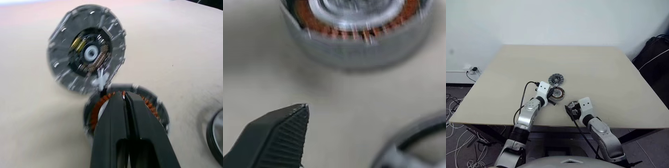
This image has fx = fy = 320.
**Question:** Camera-to-point at (396, 64) range?
**Answer:** The picture puts the point at (396, 64) at a depth of 19.0 centimeters.

**Question:** Report the depth difference of the point at (436, 69) with respect to the point at (357, 148).
**Answer:** Seen from the camera, the point at (436, 69) lies further off than the point at (357, 148) by about 2.4 centimeters.

**Question:** Who's farther from the camera here, the point at (343, 54) or the point at (285, 123)?
**Answer:** For the point at (343, 54) versus the point at (285, 123), the deeper object is the point at (343, 54).

**Question:** Along the viewing direction, how far away is the point at (394, 91)?
**Answer:** The point at (394, 91) is at a depth of 17.7 centimeters.

**Question:** Estimate how far from the lens the point at (350, 91) is.
**Answer:** In this image, the depth of the point at (350, 91) is roughly 18.2 centimeters.

